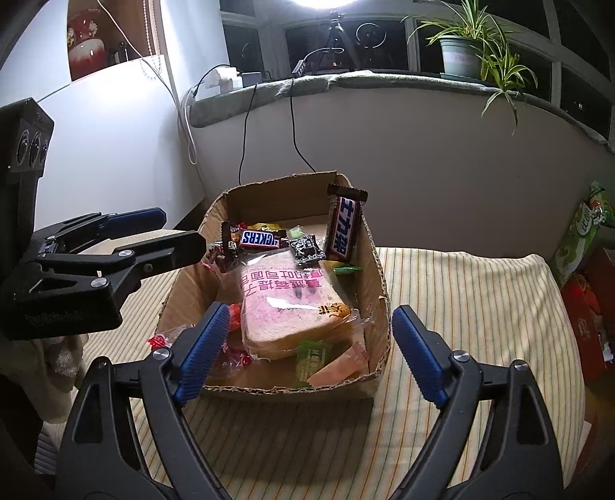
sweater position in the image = Not in view.
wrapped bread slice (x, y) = (284,307)
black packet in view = Yes.
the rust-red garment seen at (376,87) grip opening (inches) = Not in the image.
